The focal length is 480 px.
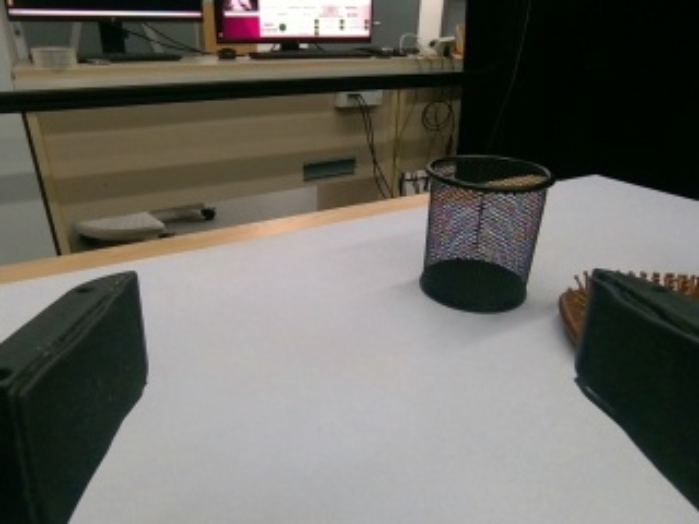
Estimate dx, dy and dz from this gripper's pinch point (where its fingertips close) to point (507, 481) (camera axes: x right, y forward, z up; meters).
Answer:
(0.073, 0.110, -0.094)

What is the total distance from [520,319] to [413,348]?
90 mm

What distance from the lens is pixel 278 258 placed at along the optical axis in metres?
0.437

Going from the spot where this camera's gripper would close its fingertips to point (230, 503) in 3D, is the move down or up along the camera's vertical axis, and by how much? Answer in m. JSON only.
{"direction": "down", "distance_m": 0.099}

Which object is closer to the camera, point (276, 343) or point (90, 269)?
point (276, 343)

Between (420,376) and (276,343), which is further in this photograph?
(276,343)

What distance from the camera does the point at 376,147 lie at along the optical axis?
174.6cm

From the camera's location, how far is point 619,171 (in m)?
1.495

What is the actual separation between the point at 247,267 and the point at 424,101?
4.983ft

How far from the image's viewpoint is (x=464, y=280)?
35.4 cm

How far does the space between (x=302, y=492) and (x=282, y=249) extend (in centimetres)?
27.6

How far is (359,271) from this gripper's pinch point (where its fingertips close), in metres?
0.307

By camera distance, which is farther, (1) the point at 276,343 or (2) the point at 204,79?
(2) the point at 204,79

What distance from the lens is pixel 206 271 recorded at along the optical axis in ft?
1.345

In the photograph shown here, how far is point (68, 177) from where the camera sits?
1.272 m

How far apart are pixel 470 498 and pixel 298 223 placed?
40.7cm

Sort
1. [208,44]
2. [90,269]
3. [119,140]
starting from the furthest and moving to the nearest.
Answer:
[208,44] > [119,140] > [90,269]

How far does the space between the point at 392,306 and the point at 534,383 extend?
0.115 m

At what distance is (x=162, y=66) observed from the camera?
1.298m

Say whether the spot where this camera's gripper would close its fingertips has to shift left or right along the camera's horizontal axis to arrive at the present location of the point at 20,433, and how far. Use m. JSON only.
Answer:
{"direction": "left", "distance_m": 0.040}

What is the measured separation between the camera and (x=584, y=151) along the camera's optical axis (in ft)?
5.186

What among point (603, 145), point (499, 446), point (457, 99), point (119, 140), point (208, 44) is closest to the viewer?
point (499, 446)

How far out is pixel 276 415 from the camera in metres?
0.255

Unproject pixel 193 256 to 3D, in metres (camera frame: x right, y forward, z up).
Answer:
(-0.148, 0.436, 0.005)

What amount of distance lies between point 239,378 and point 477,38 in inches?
58.38

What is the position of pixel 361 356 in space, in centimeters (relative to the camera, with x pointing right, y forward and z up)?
(0.7, 30.6, -6.1)

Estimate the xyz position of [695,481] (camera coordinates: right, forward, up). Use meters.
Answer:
(0.050, 0.073, -0.032)
